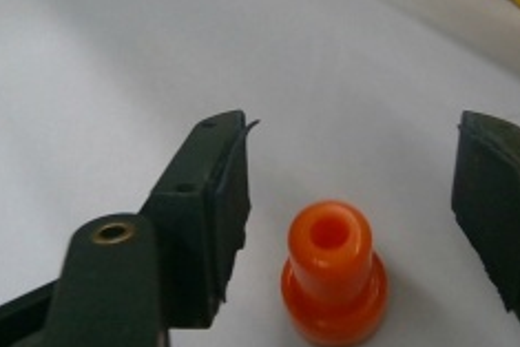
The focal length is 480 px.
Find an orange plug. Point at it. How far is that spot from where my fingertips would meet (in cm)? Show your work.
Where the fingertips would meet: at (351, 164), depth: about 11.2 cm
Orange plug: at (335, 290), depth: about 10.3 cm
Ahead = object depth - fingertip depth = 10.3 - 11.2 = -0.9 cm
Right of the fingertips: about -0.4 cm
Down from the fingertips: about 2.6 cm
Total distance = sqrt(ahead^2 + right^2 + down^2) = sqrt((-0.9)^2 + (-0.4)^2 + 2.6^2) = 2.8 cm
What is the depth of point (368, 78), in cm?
18.2
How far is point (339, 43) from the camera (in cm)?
19.7
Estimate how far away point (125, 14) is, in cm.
21.6
